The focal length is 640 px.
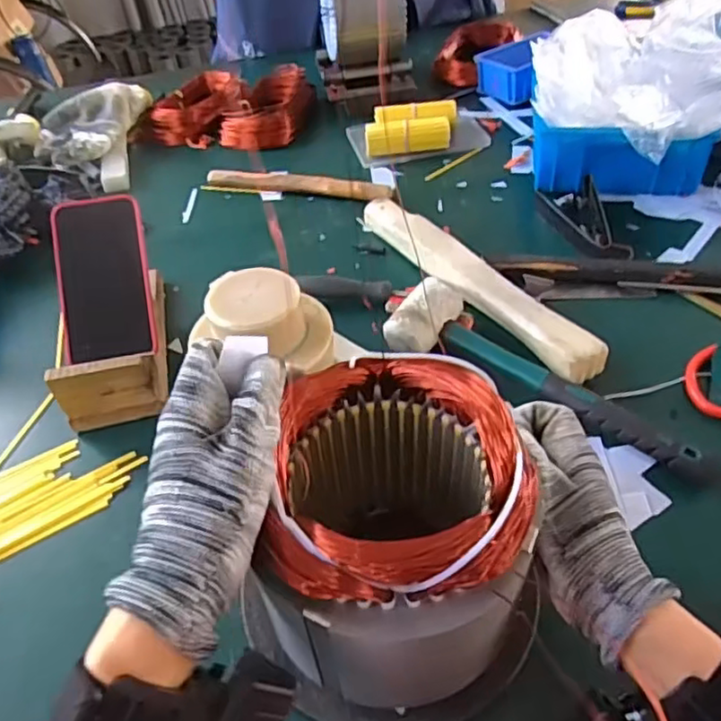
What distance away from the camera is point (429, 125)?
0.82 metres

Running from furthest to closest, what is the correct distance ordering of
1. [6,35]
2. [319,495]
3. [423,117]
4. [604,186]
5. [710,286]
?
[6,35] > [423,117] > [604,186] > [710,286] > [319,495]

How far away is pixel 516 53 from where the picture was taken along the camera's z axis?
900mm

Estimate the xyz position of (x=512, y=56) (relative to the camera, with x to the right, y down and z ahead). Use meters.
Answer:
(0.215, -0.429, 0.903)

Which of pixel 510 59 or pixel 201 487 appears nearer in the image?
pixel 201 487

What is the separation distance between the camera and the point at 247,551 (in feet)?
0.92

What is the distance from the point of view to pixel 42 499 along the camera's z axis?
20.15 inches

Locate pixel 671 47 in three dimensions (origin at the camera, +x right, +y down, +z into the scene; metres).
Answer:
(0.342, -0.344, 0.704)

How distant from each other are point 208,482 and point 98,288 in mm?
383

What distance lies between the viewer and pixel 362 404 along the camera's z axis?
0.37m

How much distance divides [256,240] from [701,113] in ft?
1.61

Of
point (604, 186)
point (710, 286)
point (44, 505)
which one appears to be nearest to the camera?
point (44, 505)

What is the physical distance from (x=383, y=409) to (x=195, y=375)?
11.6cm

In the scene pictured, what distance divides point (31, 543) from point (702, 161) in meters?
0.75

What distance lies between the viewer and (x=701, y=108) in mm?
638

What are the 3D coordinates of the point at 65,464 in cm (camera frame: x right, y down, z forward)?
(-24.6, 8.7, 53.3)

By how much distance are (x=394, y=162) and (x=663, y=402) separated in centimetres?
46.8

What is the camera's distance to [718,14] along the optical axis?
0.81 metres

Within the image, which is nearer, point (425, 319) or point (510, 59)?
point (425, 319)

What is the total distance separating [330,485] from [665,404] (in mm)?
309

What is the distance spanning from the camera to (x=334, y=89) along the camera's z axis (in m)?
0.96

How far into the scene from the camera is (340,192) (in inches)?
30.93

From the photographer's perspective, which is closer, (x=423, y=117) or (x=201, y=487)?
(x=201, y=487)
